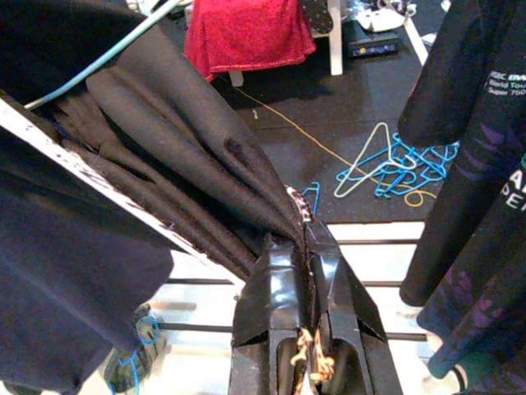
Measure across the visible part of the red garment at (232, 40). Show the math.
Real span ≈ 45.4 cm
Opposite edges: (186, 40), (312, 40)
Span in pixels = 312 − 186 = 126 px
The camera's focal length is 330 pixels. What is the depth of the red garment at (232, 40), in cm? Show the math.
Depth = focal length × real span / span in pixels = 330 × 45.4 / 126 = 118.9 cm
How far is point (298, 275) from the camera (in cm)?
7.7
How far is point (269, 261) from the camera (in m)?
0.08
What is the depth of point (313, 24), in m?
1.12
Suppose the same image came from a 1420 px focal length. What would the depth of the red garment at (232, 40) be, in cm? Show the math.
Depth = focal length × real span / span in pixels = 1420 × 45.4 / 126 = 511.7 cm
